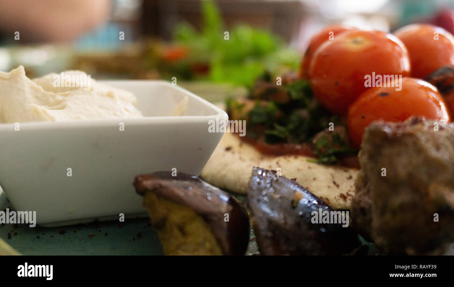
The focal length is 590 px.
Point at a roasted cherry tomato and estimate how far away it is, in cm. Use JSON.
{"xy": [354, 65], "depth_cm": 22.0}
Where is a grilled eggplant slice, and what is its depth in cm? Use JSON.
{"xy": [193, 215], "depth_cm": 16.1}
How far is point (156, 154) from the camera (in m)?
0.183
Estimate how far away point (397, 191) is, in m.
0.159
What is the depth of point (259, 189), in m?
0.168
